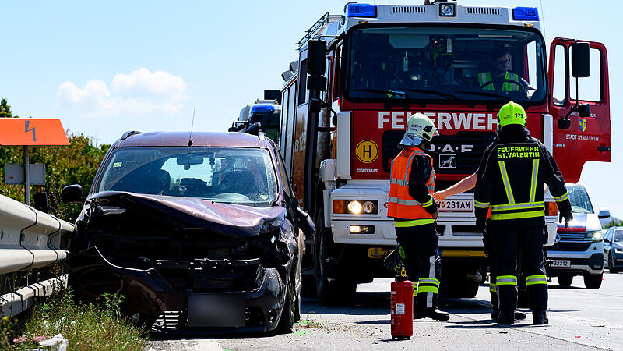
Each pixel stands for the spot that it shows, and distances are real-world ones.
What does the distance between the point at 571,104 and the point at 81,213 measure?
41.1 ft

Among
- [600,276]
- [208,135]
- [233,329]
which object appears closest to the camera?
[233,329]

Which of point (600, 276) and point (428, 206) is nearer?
point (428, 206)

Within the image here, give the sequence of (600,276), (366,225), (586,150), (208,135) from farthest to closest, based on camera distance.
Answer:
1. (600,276)
2. (586,150)
3. (366,225)
4. (208,135)

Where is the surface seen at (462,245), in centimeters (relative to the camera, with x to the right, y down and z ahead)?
(176, 81, 2270)

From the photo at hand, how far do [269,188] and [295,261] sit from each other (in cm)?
130

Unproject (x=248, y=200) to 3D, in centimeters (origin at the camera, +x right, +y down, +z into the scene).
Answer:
(-54, 21, 1669)

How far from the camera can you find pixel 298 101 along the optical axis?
28.8m

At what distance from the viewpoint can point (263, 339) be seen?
14984 millimetres

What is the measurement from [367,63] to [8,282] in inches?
427

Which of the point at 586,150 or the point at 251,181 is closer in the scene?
the point at 251,181

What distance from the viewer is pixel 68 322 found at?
514 inches

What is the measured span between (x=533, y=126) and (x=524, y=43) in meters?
1.30

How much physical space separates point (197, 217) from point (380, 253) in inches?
336

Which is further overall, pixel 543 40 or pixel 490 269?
pixel 543 40

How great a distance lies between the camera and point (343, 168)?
22.7 m

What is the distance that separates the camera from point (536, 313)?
18.2 m

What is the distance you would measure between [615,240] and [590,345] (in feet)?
157

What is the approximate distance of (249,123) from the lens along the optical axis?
40125mm

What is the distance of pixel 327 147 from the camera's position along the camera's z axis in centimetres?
2437

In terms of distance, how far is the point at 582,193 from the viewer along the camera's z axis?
38.0 m

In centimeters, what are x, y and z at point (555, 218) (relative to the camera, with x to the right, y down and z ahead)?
(289, 50, 2311)

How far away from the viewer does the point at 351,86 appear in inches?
903
